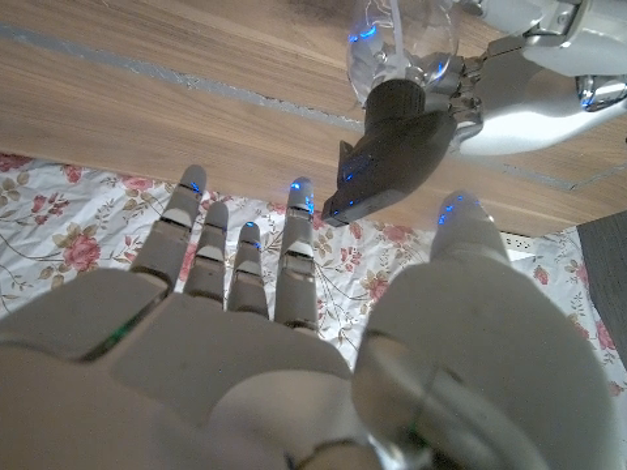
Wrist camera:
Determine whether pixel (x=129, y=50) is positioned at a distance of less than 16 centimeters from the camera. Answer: No
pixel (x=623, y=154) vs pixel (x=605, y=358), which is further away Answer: pixel (x=605, y=358)
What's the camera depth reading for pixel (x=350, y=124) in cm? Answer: 42.2
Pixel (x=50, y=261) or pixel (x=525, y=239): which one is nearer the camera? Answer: pixel (x=50, y=261)
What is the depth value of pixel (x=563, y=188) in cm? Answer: 60.0
